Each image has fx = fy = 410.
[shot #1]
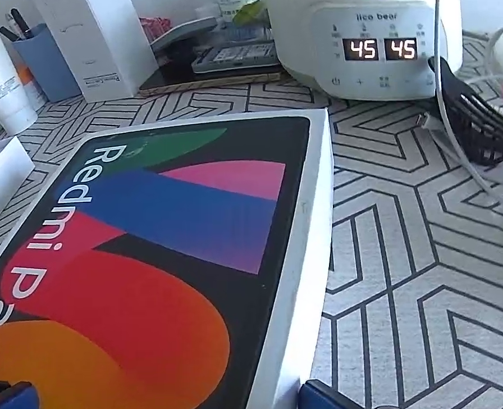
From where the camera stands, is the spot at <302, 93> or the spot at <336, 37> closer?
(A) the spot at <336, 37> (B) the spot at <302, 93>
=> A
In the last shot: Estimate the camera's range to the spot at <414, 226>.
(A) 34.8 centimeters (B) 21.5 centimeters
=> B
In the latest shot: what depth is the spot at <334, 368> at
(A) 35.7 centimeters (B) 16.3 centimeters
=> B
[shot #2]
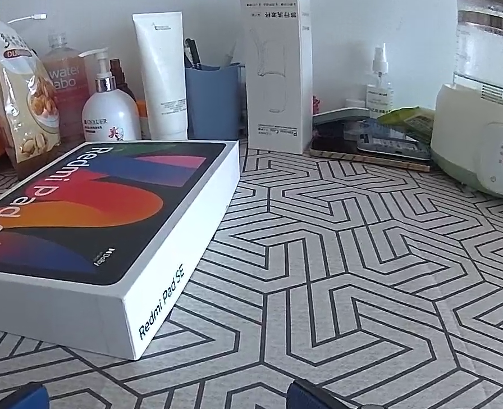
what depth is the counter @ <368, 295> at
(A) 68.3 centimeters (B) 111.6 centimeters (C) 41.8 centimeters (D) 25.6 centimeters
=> D
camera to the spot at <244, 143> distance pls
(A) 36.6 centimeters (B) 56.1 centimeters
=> B
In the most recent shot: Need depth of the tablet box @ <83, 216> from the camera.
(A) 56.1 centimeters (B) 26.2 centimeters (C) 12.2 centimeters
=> B
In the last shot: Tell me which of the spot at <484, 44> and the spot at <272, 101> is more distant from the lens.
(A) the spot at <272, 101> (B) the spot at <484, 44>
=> A
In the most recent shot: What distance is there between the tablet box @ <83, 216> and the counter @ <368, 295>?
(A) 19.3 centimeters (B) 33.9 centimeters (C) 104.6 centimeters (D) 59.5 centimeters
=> A
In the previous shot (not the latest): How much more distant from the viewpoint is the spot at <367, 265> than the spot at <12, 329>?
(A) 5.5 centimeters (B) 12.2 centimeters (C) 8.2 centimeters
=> A
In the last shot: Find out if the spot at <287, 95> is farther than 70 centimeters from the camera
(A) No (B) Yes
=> A
